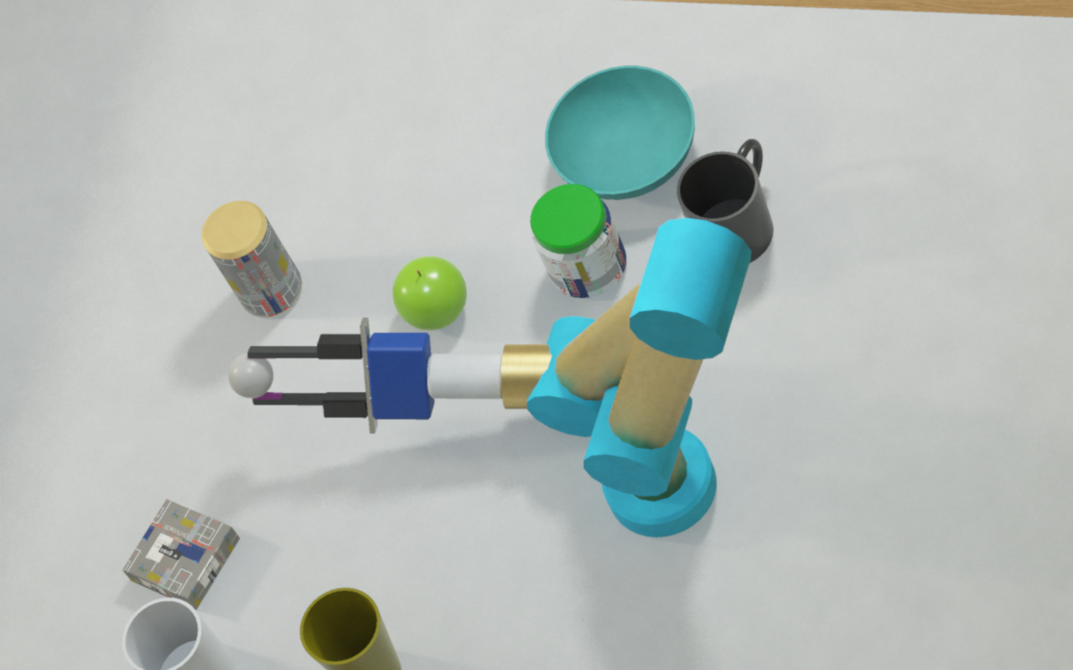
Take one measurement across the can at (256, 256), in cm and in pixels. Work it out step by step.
Real size: about 6.3 cm
Opposite edges: (224, 276), (280, 242)
Size in pixels = sqrt((280 - 224)^2 + (276 - 242)^2) = 66 px
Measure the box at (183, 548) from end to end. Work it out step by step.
Real size: about 8.6 cm
Opposite edges: (157, 592), (204, 515)
Size in pixels = sqrt((204 - 157)^2 + (592 - 515)^2) = 90 px
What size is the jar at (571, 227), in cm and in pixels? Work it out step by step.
Real size: about 11.4 cm
Opposite edges: (555, 187), (599, 294)
Size in pixels = sqrt((599 - 555)^2 + (294 - 187)^2) = 116 px
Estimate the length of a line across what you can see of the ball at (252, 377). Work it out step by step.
Real size: about 4.1 cm
Opposite edges: (229, 370), (272, 383)
Size in pixels = sqrt((272 - 229)^2 + (383 - 370)^2) = 45 px
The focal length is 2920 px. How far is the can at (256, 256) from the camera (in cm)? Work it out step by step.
Depth = focal length * real size / size in pixels = 2920 * 6.3 / 66 = 278.7 cm
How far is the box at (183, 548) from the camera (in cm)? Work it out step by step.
Depth = focal length * real size / size in pixels = 2920 * 8.6 / 90 = 279.0 cm
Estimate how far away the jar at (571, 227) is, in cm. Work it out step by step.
Depth = focal length * real size / size in pixels = 2920 * 11.4 / 116 = 287.0 cm
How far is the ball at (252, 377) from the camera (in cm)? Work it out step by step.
Depth = focal length * real size / size in pixels = 2920 * 4.1 / 45 = 266.0 cm
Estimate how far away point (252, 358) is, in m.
2.73
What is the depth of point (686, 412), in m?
2.60
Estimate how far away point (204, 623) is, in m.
2.65
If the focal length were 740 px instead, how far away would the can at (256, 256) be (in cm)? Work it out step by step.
Depth = focal length * real size / size in pixels = 740 * 6.3 / 66 = 70.6 cm
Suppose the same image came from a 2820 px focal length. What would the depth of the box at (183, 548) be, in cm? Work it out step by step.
Depth = focal length * real size / size in pixels = 2820 * 8.6 / 90 = 269.5 cm
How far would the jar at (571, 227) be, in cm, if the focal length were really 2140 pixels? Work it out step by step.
Depth = focal length * real size / size in pixels = 2140 * 11.4 / 116 = 210.3 cm
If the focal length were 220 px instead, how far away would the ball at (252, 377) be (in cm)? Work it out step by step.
Depth = focal length * real size / size in pixels = 220 * 4.1 / 45 = 20.0 cm
